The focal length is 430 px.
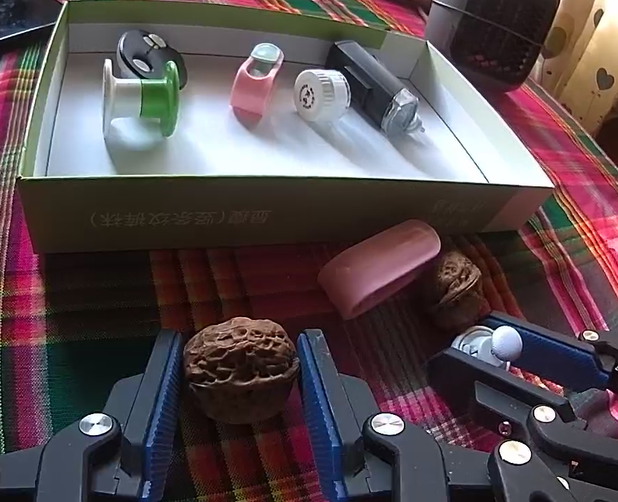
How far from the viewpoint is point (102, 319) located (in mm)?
121

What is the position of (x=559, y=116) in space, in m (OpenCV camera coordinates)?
(0.292, -0.146, 0.414)

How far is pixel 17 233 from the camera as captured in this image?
127 mm

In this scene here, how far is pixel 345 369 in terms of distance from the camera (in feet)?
0.462

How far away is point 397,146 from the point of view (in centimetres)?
23.4

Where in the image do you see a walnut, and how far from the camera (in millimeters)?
(240, 376), 105 millimeters

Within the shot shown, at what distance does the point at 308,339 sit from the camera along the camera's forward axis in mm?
114

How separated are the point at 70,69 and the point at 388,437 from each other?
0.735 ft

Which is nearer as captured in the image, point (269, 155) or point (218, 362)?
point (218, 362)

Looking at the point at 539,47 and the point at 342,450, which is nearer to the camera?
the point at 342,450

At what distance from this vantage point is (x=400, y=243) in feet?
0.499

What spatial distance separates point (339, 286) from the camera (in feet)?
0.466

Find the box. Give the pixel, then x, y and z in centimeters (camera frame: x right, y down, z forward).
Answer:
(281, 213), at (-0.9, -1.3, 14.6)

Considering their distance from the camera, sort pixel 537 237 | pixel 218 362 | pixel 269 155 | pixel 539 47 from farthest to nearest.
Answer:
pixel 539 47, pixel 537 237, pixel 269 155, pixel 218 362

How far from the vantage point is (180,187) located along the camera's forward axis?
4.76 inches

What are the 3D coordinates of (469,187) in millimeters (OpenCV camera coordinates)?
(68, -26, 172)

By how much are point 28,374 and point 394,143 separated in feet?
0.689

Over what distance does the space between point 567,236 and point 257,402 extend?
238 millimetres
